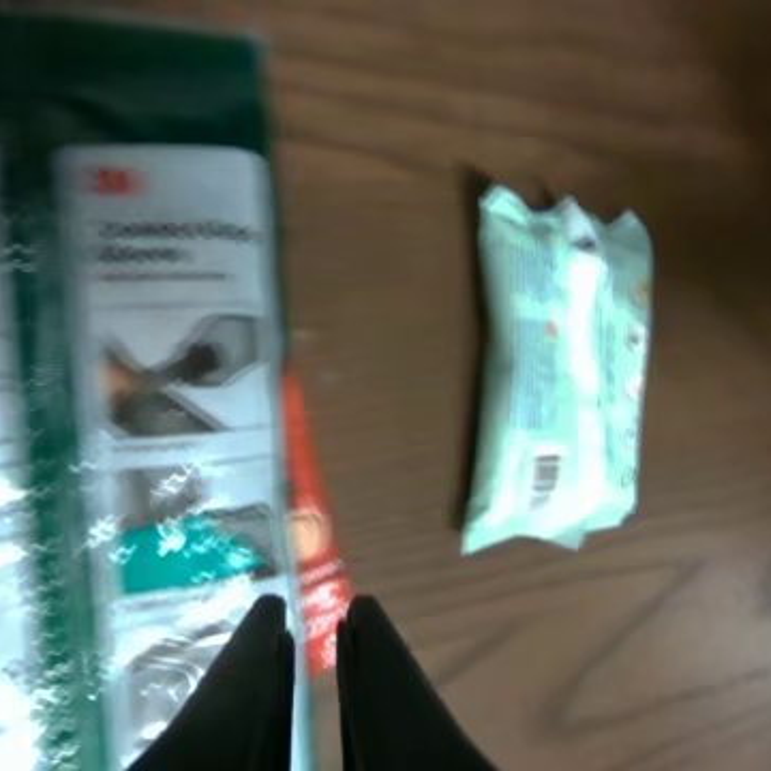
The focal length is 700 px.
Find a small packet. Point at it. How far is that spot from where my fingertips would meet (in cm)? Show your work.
Where the fingertips would meet: pixel (303, 631), depth ≈ 9.5 cm
Small packet: pixel (564, 264), depth ≈ 25.9 cm
Ahead = object depth − fingertip depth = 25.9 − 9.5 = 16.4 cm
Right of the fingertips ≈ 9.6 cm
Down from the fingertips ≈ -7.9 cm
Total distance = √(ahead² + right² + down²) = √(16.4² + 9.6² + (-7.9)²) = 20.6 cm
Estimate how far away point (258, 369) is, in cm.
21.7
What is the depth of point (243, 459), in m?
0.215
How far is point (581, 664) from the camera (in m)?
0.298
